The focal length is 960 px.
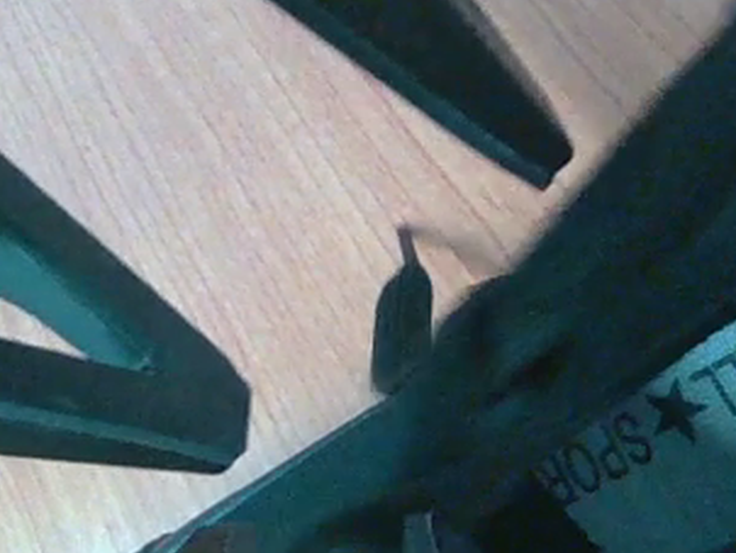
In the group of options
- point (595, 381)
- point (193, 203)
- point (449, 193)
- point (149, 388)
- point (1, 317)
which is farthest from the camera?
point (1, 317)

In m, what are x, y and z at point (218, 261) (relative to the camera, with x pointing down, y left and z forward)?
(-0.004, 0.039, 0.246)

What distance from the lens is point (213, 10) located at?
0.267 m

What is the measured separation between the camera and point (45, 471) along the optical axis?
26.0 cm

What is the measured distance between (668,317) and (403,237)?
0.097 m

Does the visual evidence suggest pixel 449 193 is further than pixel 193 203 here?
No

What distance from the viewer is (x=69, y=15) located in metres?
0.298

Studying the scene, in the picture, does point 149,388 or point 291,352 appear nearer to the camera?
point 149,388

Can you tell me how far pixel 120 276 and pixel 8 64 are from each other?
215mm

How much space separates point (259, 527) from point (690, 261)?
0.316ft

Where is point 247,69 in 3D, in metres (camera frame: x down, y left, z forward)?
(-0.056, 0.033, 0.256)

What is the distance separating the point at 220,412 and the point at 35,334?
173mm

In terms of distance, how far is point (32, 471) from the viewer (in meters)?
0.262

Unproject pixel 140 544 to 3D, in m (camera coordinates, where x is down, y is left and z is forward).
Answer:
(0.067, 0.057, 0.238)

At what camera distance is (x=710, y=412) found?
16.3cm

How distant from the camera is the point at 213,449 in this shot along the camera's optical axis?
11.5cm

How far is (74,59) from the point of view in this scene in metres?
0.292

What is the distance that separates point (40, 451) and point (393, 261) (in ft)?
0.411

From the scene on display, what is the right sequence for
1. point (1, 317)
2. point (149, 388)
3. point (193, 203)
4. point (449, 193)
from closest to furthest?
point (149, 388) < point (449, 193) < point (193, 203) < point (1, 317)

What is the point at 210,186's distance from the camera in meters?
0.253

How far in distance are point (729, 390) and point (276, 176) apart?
12.4cm

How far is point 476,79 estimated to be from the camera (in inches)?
3.45
